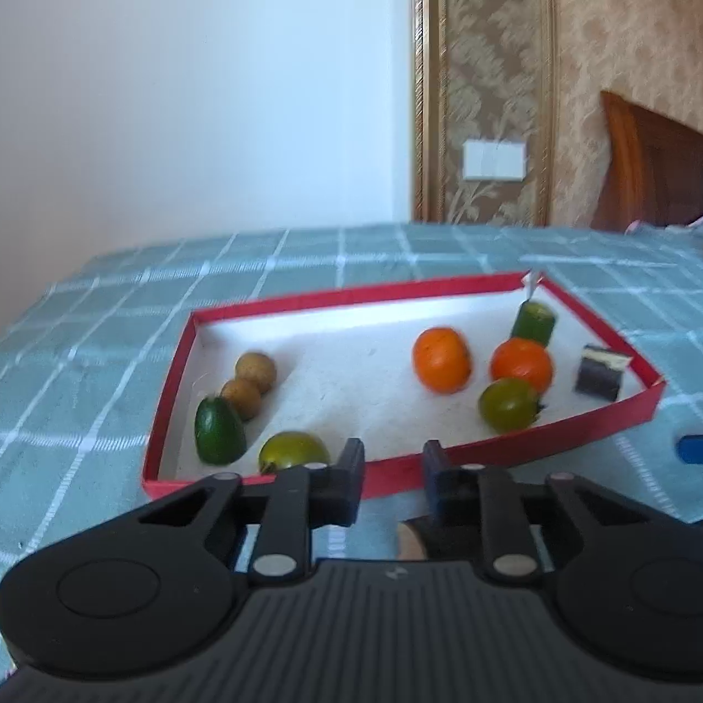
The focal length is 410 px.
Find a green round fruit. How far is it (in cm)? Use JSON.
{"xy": [509, 406], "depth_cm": 22.7}
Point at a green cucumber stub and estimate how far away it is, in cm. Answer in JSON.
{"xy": [536, 321], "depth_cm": 31.0}
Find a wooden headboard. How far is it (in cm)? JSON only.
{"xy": [670, 172], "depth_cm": 104.5}
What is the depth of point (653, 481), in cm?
20.1
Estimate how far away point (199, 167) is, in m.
0.722
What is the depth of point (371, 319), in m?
0.351
